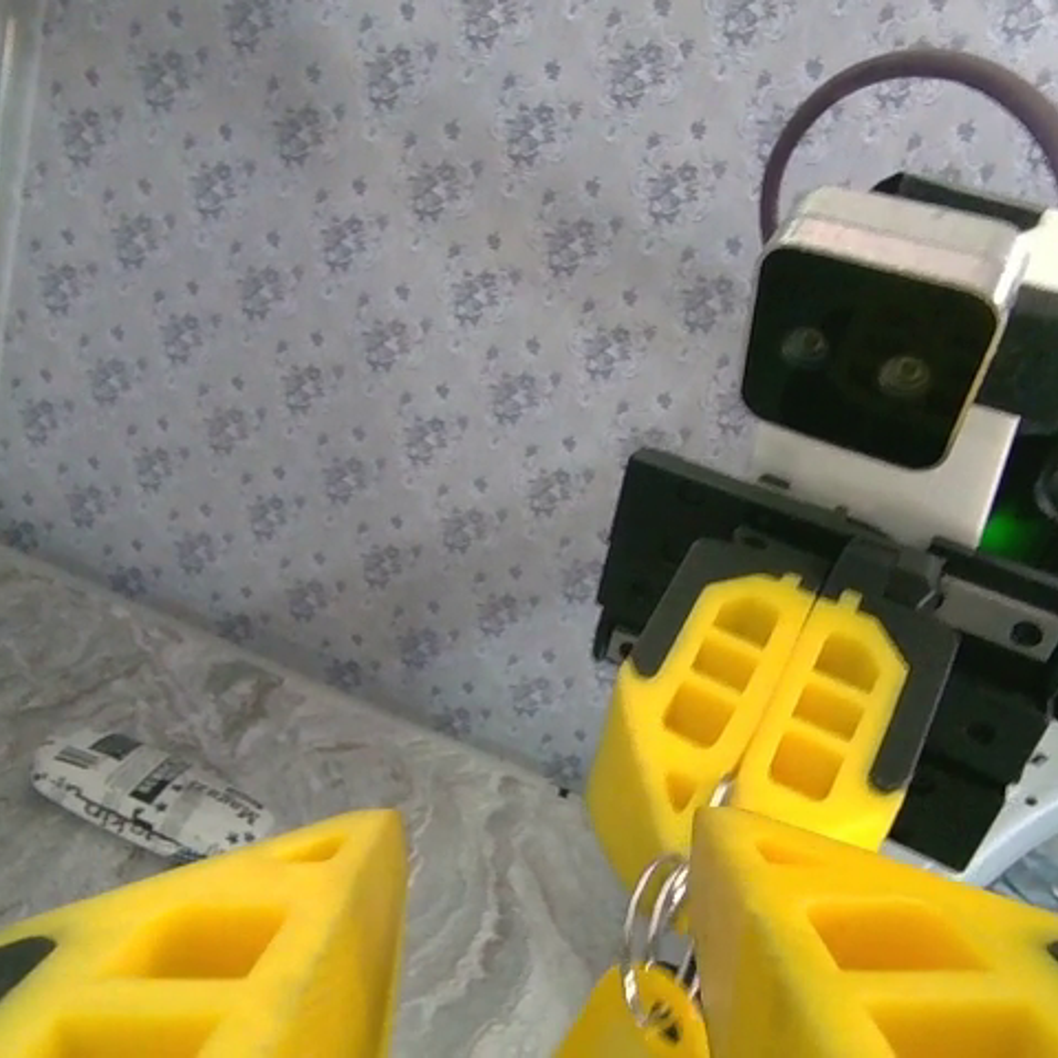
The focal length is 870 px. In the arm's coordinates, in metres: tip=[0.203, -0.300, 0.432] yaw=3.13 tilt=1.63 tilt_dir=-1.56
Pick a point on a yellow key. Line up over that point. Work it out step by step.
Yellow key: pixel (660, 997)
Going straight down, the gripper lands: below the image
Gap right in the image ≈ 0.028 m
Gap up in the image ≈ 0.015 m
Image right, in the arm's axes = (cos(yaw), sin(yaw)) = (cos(3.13), sin(3.13)) = (-1.000, 0.012)
Image up, in the arm's axes = (-sin(yaw), cos(yaw)) = (-0.012, -1.000)
Move = gap right × image right + gap up × image up = 0.028 × (-1.000, 0.012) + 0.015 × (-0.012, -1.000) = (-0.028, -0.015) m
Goal = tip + move = (0.203, -0.300) + (-0.028, -0.015) = (0.175, -0.315) m
Length of the move = √((-0.028)² + (-0.015)²) = 0.032 m
Lined up before the move (within 0.02 m)? 0.032 ≥ 0.02, so no
